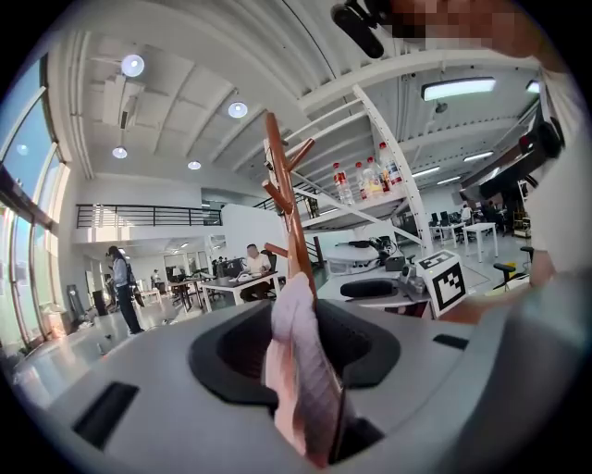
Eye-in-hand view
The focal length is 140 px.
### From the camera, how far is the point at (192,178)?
Roughly 16.1 feet.

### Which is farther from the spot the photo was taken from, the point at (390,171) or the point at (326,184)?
The point at (326,184).

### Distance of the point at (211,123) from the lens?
Roughly 11.7 feet.

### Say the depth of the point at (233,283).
Roughly 5.5 feet.

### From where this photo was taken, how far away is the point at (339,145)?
Roughly 2.4 feet.

